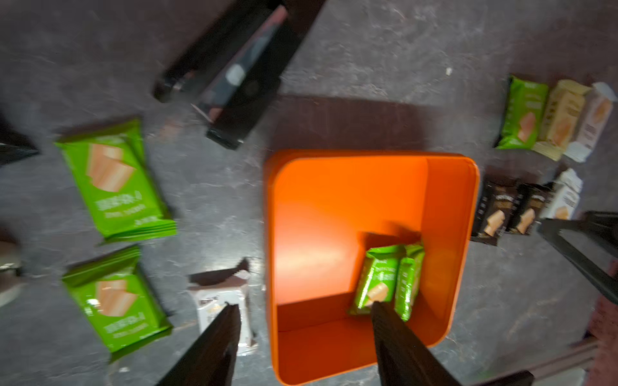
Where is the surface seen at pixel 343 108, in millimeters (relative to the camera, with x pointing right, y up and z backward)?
(34, 74, -206)

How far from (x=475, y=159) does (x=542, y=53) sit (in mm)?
139

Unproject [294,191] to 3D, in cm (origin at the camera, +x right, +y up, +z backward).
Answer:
(-1.2, 0.0, -20.8)

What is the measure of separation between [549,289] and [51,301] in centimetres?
65.9

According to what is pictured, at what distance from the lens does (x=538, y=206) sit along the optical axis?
289mm

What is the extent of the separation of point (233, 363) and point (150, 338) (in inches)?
5.99

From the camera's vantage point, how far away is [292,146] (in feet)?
0.658

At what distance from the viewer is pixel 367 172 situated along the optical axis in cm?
22.6

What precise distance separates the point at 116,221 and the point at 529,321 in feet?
1.974

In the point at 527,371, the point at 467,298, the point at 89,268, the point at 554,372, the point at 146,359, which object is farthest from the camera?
the point at 554,372

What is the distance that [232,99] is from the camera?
0.156 m

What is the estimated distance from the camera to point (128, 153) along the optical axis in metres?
0.154

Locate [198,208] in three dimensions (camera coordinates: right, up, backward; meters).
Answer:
(-0.094, -0.014, -0.189)

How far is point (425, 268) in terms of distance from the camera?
0.842ft

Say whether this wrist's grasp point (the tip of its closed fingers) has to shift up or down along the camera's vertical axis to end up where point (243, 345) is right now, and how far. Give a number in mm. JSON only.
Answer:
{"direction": "down", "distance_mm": 91}

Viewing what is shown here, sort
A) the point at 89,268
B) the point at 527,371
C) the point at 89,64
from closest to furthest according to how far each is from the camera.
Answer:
1. the point at 89,64
2. the point at 89,268
3. the point at 527,371

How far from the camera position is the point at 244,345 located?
21.3 cm

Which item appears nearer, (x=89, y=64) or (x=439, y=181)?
(x=89, y=64)

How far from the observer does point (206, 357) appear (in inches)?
2.62

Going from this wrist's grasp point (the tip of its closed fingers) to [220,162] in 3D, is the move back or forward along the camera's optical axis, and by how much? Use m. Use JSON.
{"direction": "forward", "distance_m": 0.091}

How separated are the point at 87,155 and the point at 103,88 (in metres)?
0.046

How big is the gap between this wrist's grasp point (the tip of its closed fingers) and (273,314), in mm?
82

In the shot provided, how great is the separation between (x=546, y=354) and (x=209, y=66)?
2.294ft

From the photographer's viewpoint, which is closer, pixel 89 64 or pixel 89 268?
pixel 89 64

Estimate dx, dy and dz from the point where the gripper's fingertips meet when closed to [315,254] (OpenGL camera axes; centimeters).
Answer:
(0.9, -1.1, -13.4)

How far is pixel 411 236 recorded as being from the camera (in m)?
0.260
